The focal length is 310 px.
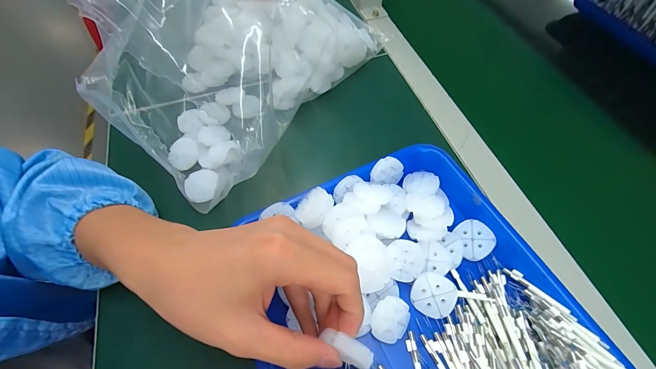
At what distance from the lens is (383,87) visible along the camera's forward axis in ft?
1.390

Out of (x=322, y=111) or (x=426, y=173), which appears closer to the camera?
(x=426, y=173)

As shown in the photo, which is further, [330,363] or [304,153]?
[304,153]

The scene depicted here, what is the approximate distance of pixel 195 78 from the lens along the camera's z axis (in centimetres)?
43.1

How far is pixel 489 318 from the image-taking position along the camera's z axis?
0.823ft

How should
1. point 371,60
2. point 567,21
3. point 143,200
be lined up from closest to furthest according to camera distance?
point 143,200 < point 371,60 < point 567,21

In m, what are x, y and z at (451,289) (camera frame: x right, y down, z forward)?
(0.103, 0.088, 0.256)

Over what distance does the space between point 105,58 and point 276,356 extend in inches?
12.45

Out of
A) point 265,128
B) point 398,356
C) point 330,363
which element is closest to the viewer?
point 330,363

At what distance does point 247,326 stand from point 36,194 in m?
0.203

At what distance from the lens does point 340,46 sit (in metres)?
0.373

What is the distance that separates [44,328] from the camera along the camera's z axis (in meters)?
0.248

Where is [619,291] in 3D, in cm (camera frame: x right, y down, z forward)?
(62.2, 22.7, 65.4)

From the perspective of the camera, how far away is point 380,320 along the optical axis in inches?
9.46

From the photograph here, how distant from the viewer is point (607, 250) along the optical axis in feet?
2.193

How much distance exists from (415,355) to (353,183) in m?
0.154

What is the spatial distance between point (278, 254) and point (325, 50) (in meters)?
0.282

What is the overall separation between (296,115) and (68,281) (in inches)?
10.88

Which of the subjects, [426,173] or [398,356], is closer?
[398,356]

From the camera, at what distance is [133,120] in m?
0.319

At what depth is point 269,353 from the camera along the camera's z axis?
177 mm

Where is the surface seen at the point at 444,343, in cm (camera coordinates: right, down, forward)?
(9.4, 12.9, 24.8)

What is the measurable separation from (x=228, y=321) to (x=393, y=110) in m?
0.359
